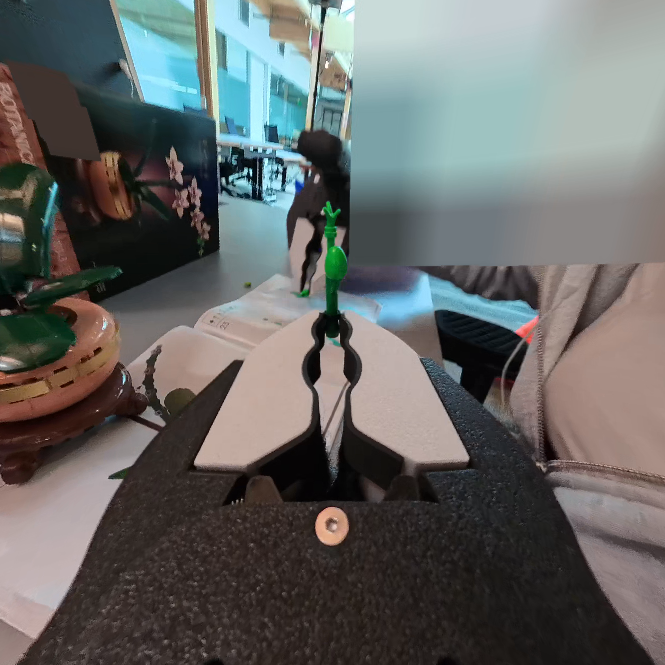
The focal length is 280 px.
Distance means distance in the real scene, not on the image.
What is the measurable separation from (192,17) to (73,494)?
660.1 cm

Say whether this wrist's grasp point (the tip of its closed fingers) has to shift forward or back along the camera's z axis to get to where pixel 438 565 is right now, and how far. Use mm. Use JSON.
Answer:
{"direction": "back", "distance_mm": 99}

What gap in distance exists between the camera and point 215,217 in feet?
1.486

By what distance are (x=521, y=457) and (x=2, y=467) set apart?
0.758 feet

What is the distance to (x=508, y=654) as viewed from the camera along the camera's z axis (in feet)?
0.121

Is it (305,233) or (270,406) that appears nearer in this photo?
(270,406)

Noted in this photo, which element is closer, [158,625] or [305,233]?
[158,625]

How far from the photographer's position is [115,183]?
28.3 cm

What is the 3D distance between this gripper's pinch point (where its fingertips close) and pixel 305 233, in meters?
0.238

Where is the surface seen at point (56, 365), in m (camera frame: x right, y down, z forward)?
(-0.136, 0.016, 0.138)

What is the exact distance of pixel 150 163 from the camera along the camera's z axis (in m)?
0.315

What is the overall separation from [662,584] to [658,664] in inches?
1.64

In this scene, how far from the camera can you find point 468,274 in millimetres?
431

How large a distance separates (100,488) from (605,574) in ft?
1.013

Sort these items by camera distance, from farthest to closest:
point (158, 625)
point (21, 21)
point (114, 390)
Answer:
point (21, 21) → point (114, 390) → point (158, 625)

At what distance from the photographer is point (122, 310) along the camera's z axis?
298 millimetres

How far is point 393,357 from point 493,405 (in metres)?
0.753

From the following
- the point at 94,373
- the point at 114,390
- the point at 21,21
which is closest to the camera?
the point at 94,373

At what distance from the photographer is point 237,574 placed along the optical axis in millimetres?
44

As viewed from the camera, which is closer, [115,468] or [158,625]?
[158,625]

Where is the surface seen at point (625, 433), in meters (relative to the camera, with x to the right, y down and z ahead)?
(0.186, 0.064, 0.177)

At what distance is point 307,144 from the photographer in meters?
0.270

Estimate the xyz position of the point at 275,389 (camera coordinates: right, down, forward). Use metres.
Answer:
(-0.017, 0.017, 0.084)

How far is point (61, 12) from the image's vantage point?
31.1 cm

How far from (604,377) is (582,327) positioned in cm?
6.3

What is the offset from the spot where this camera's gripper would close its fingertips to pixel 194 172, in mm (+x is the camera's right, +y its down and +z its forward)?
(-188, -209, 235)

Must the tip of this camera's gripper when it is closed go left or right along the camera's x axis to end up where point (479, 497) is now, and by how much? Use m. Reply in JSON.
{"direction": "right", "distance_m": 0.030}
